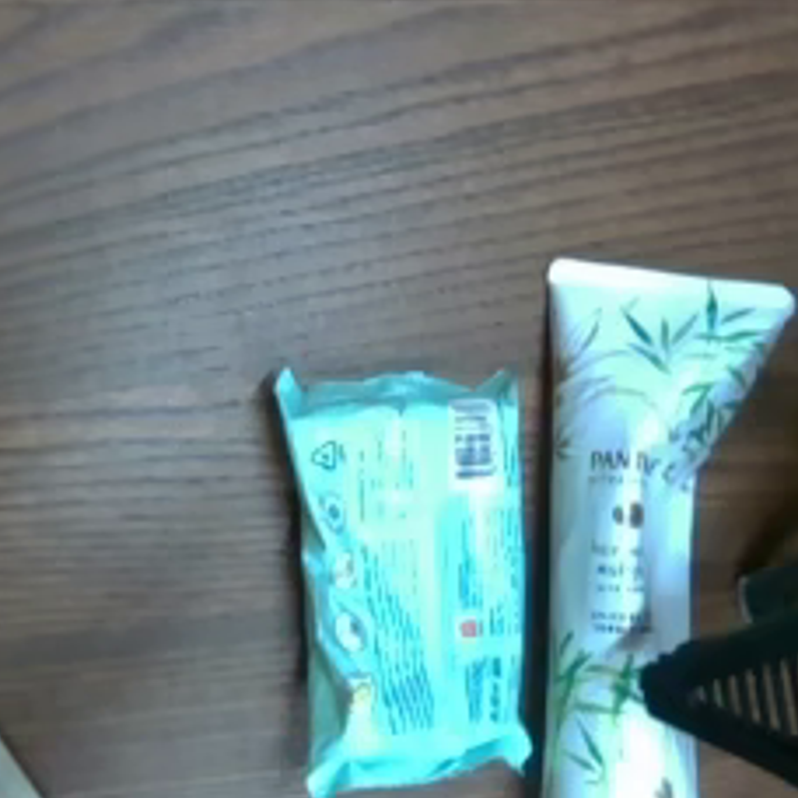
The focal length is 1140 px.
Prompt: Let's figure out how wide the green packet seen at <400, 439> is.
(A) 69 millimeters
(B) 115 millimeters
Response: A

